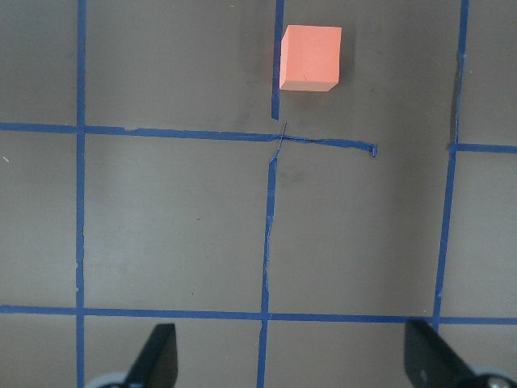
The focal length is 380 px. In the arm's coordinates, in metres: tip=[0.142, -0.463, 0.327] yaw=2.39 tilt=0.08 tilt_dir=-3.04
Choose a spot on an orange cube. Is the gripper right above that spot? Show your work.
Orange cube: pixel (309, 56)
Where the gripper would land: (258, 228)
Gap right in the picture ≈ 0.058 m
Gap up in the picture ≈ 0.200 m
Picture right, in the arm's axes = (cos(yaw), sin(yaw)) = (cos(2.39), sin(2.39)) = (-0.731, 0.683)
Picture up, in the arm's axes = (-sin(yaw), cos(yaw)) = (-0.683, -0.731)
Move = gap right × picture right + gap up × picture up = 0.058 × (-0.731, 0.683) + 0.200 × (-0.683, -0.731) = (-0.179, -0.107) m
New position = tip + move = (0.142, -0.463) + (-0.179, -0.107) = (-0.037, -0.570) m
Length of the move = √((-0.179)² + (-0.107)²) = 0.209 m
Lined up (within 0.02 m)? 0.209 ≥ 0.02, so no
